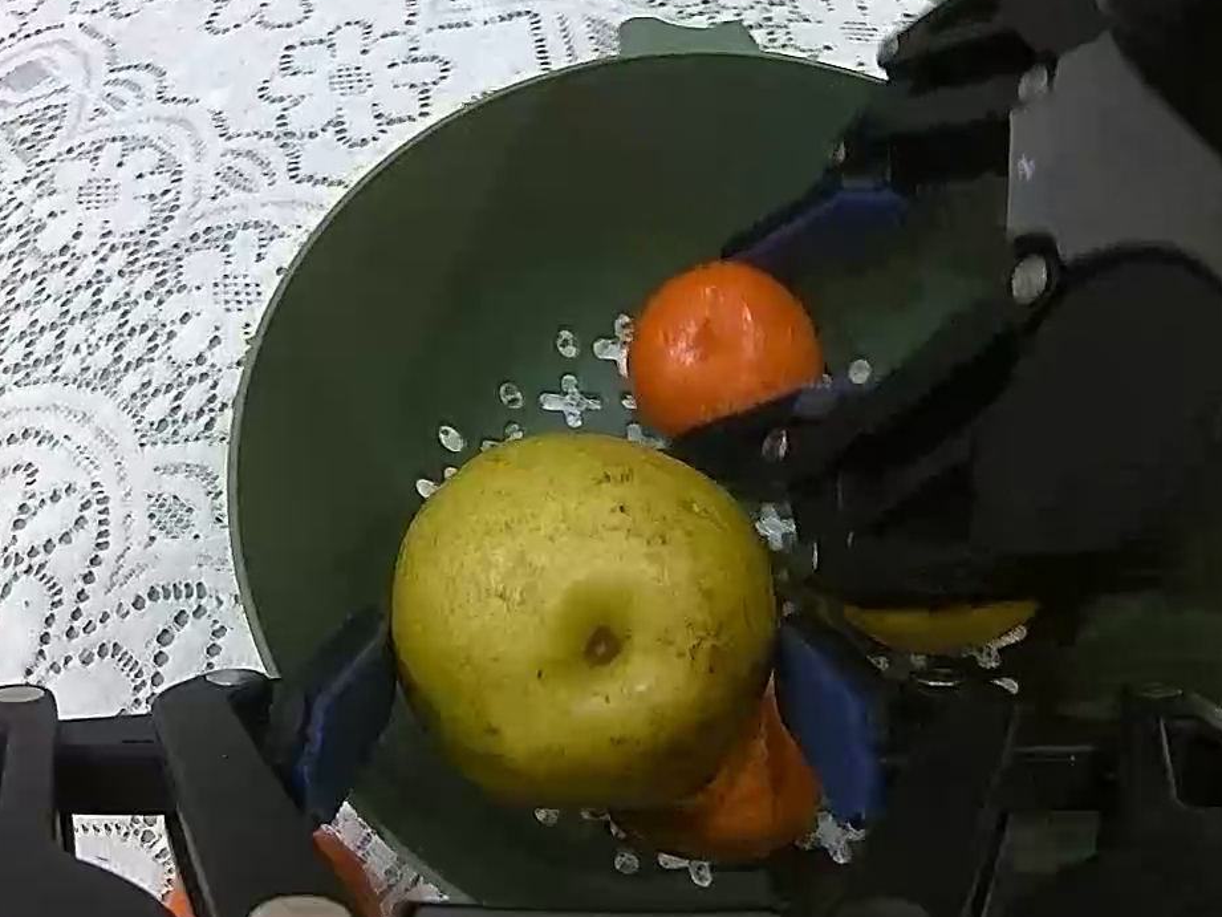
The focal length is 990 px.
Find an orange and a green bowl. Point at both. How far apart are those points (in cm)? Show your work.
Orange: pixel (725, 336), depth ≈ 21.8 cm
Green bowl: pixel (453, 307), depth ≈ 23.0 cm
Gap across the image ≈ 6.2 cm
Depth gap = 23.0 − 21.8 = 1.2 cm
Straight-line distance = √(gap across the image² + depth gap²) = √(6.2² + 1.2²) = 6.3 cm
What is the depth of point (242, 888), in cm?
6.2
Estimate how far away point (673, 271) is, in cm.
26.0
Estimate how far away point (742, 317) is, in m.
0.219
